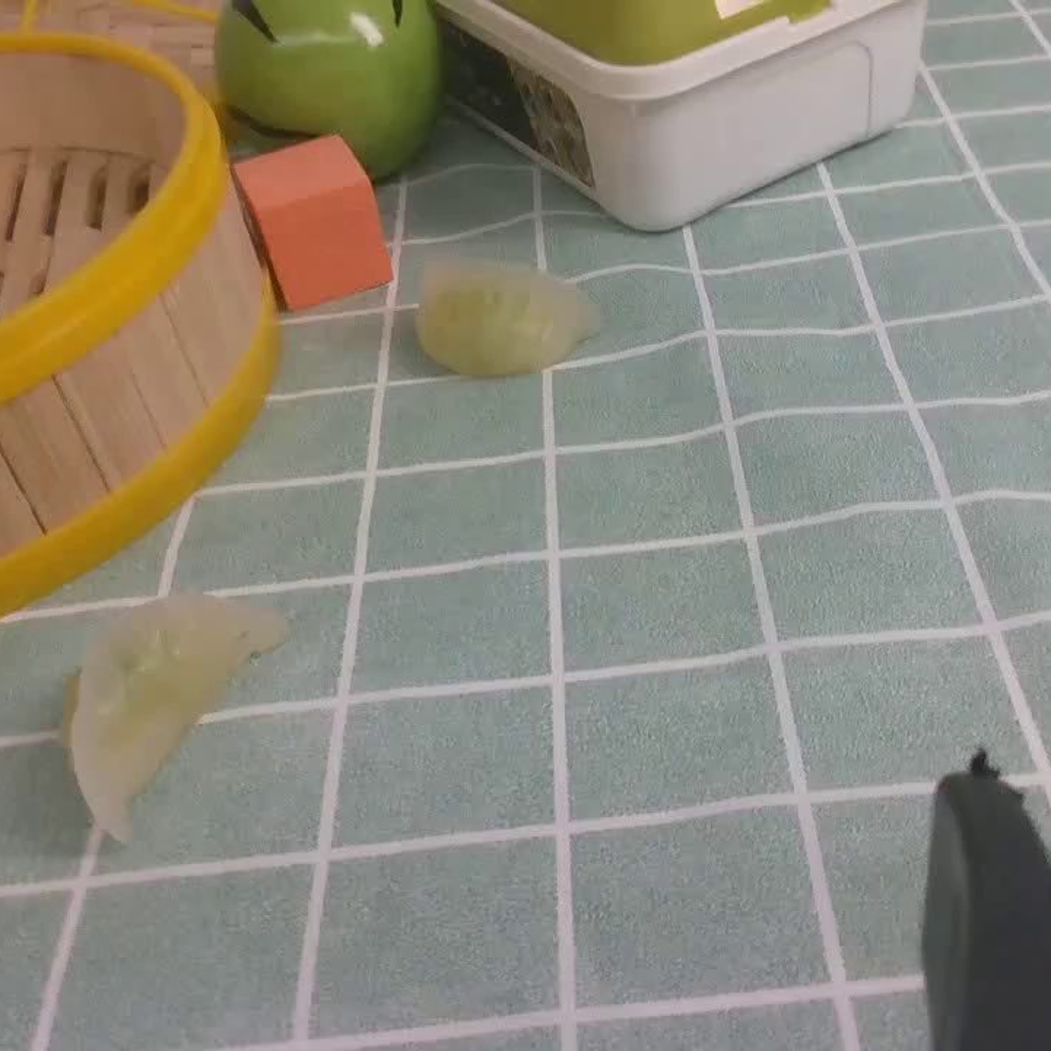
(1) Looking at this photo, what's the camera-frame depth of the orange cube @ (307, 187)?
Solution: The camera is 39.6 cm from the orange cube @ (307, 187).
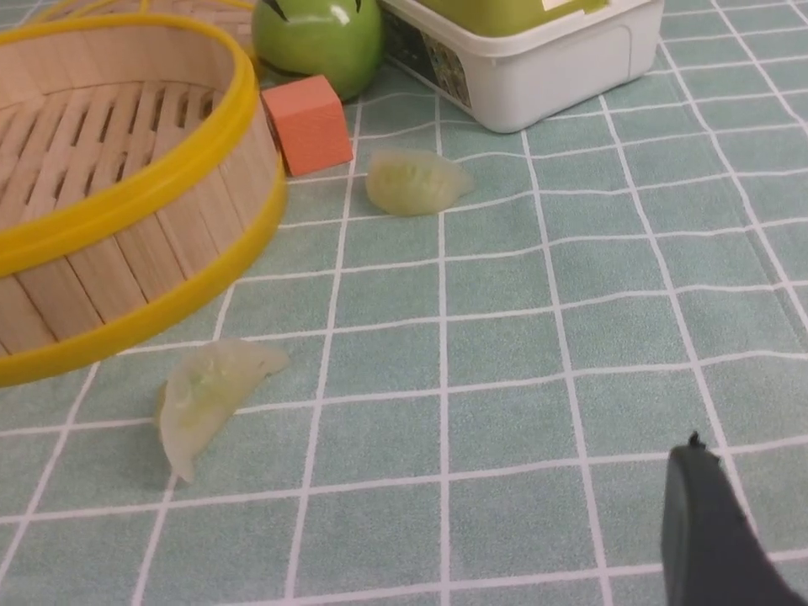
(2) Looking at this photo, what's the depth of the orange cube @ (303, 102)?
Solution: The camera is 39.6 cm from the orange cube @ (303, 102).
